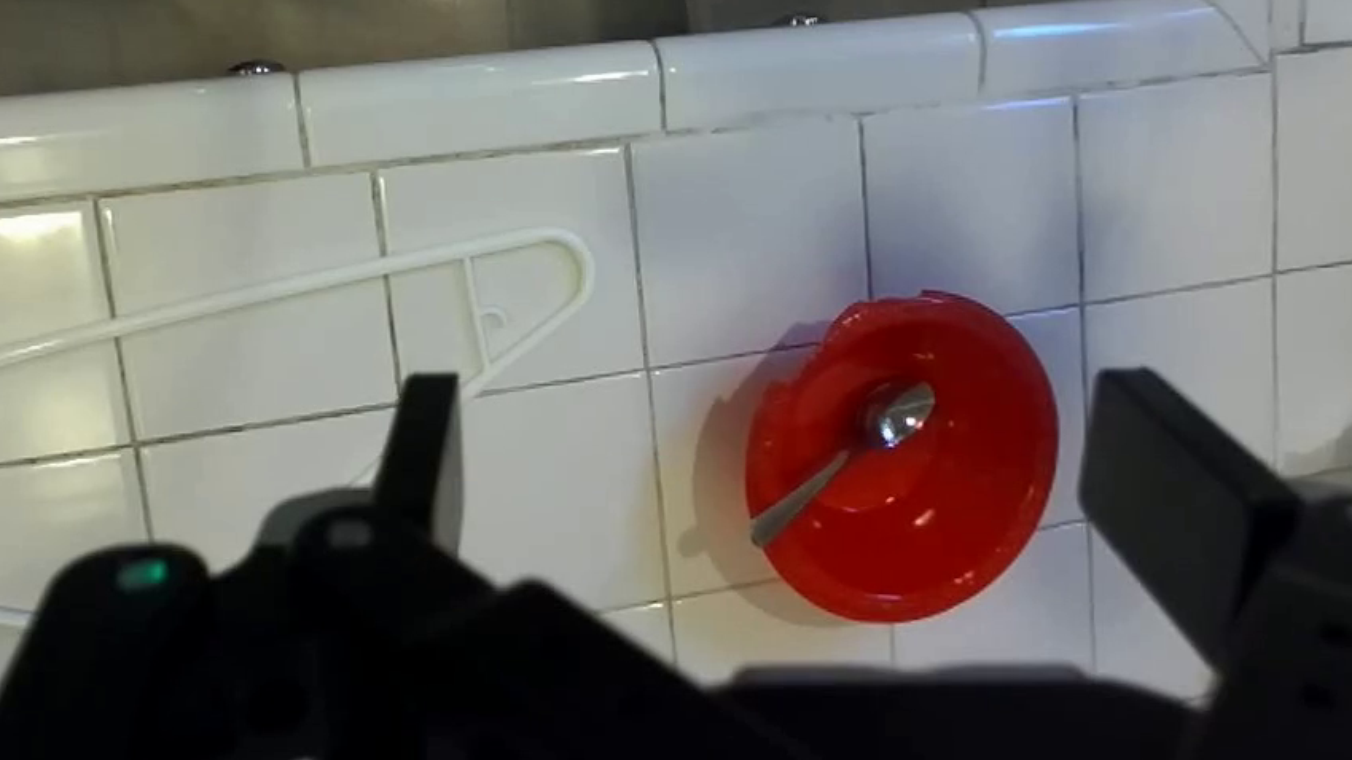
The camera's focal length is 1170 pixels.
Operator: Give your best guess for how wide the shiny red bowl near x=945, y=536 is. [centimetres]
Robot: About 15.2 centimetres.
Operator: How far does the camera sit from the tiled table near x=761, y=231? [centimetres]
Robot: That's 52.3 centimetres.
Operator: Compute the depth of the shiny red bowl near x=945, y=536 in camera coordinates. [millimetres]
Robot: I'd say 539 millimetres.
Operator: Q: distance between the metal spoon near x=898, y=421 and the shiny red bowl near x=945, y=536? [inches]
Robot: Around 2.2 inches, point to point.
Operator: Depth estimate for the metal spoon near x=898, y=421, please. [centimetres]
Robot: About 54.1 centimetres.
